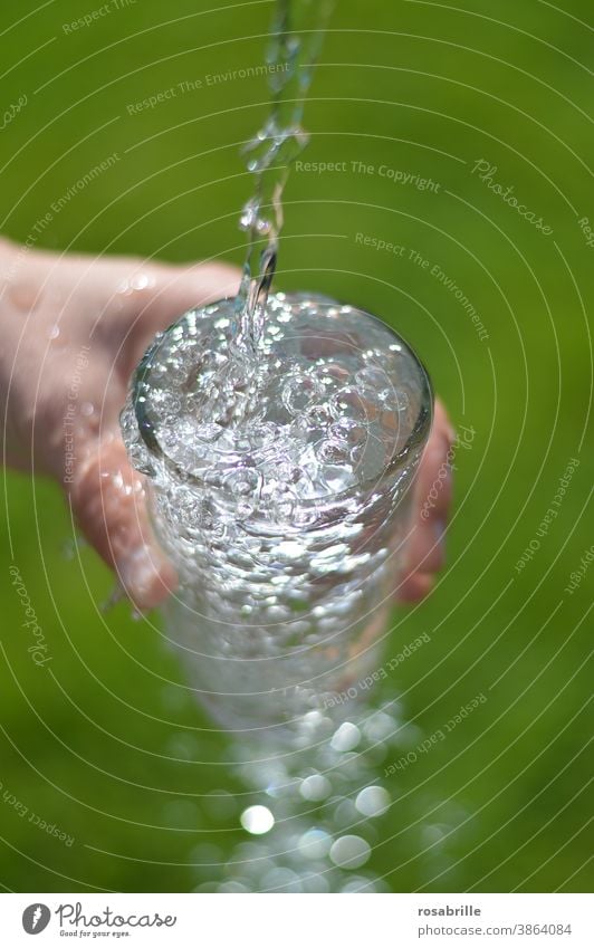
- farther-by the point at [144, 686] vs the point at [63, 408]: 4 in
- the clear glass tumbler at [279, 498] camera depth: 17 in
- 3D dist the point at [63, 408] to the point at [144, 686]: 5 in
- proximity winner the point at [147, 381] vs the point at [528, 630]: the point at [147, 381]
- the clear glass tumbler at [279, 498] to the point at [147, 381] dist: 2 in
